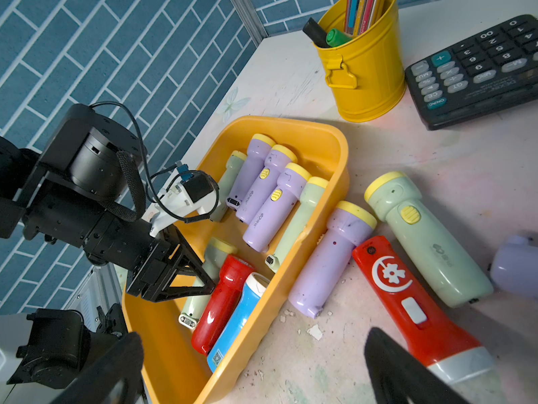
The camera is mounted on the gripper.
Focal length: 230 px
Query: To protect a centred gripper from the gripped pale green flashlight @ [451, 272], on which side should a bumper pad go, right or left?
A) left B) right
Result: B)
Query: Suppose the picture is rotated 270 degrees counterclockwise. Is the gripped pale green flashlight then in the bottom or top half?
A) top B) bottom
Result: B)
